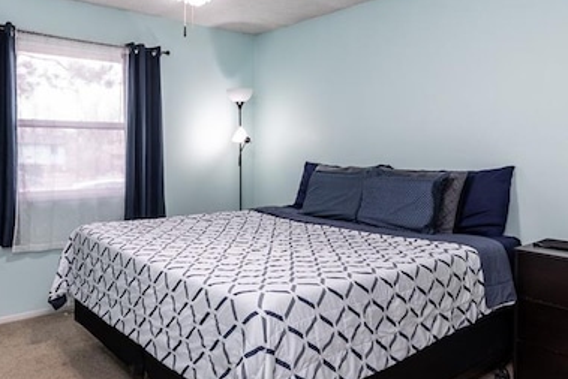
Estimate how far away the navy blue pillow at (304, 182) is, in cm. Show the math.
Edge pixels: (312, 162), (294, 207)
Real span ≈ 41.8 cm
Span in pixels = √((312 - 294)² + (207 - 162)²) = 48 px
Focal length ≈ 480 px
Distance = focal length · real span / span in pixels = 480 · 41.8 / 48 = 418.0 cm
